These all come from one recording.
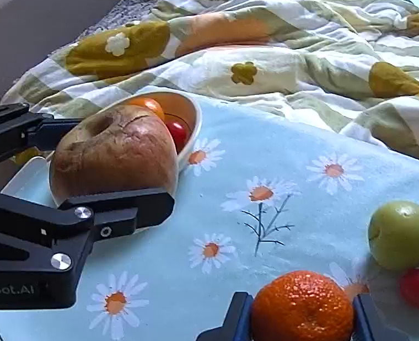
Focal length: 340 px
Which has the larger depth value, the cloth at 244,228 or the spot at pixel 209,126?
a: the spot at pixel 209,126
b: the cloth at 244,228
a
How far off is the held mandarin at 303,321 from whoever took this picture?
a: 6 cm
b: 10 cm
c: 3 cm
b
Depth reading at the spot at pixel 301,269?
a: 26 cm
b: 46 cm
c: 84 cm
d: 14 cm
a
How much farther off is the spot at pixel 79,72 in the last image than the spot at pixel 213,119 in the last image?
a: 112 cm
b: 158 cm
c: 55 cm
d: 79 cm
c
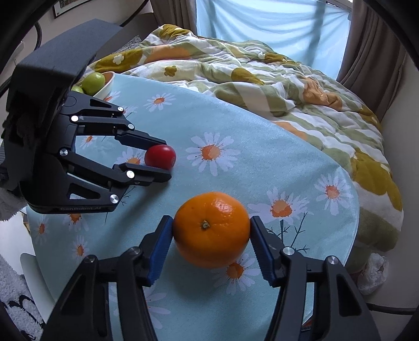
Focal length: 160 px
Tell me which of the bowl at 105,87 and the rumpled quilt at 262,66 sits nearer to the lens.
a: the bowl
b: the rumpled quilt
a
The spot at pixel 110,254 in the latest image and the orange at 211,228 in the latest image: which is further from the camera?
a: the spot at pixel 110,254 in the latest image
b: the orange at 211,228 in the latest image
a
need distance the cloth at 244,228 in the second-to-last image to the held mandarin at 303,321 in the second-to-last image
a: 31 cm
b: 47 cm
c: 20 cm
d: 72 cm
c
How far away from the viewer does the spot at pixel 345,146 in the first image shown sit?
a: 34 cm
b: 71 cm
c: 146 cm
a
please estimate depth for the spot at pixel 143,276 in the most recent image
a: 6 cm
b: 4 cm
a
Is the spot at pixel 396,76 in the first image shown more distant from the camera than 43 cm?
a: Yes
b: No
a
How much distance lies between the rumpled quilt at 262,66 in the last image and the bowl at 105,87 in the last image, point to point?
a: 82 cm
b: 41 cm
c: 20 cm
a
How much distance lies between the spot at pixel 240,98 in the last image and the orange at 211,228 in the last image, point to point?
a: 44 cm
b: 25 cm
a
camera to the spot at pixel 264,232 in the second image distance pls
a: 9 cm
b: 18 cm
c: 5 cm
a
